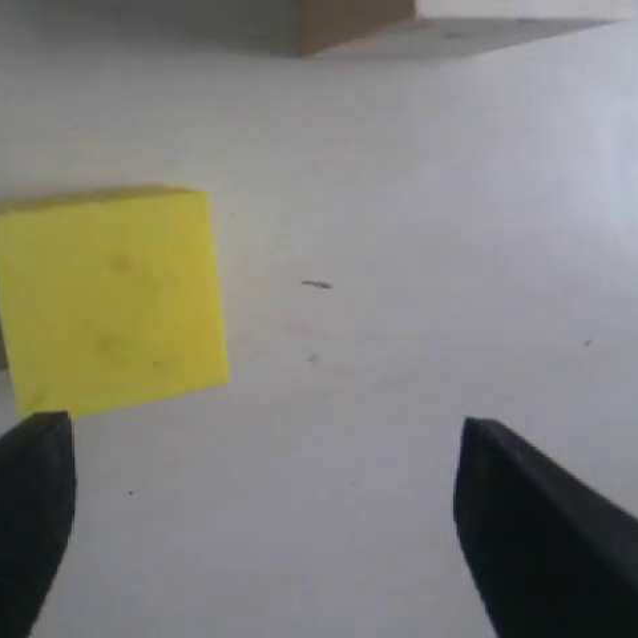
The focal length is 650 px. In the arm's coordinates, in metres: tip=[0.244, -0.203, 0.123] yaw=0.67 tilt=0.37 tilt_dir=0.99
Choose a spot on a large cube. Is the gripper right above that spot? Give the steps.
Large cube: pixel (105, 279)
Spot straight below the gripper: (181, 340)
Gap right in the image ≈ -0.020 m
Gap up in the image ≈ 0.018 m
Image right, in the arm's axes = (cos(yaw), sin(yaw)) = (cos(0.67), sin(0.67)) = (0.784, 0.621)
Image up, in the arm's axes = (-sin(yaw), cos(yaw)) = (-0.621, 0.784)
Move = gap right × image right + gap up × image up = -0.020 × (0.784, 0.621) + 0.018 × (-0.621, 0.784) = (-0.027, 0.002) m
Target = tip + move = (0.244, -0.203) + (-0.027, 0.002) = (0.217, -0.201) m
Distance to move = √((-0.027)² + 0.002²) = 0.027 m
Lined up (within 0.02 m)? 0.027 ≥ 0.02, so no
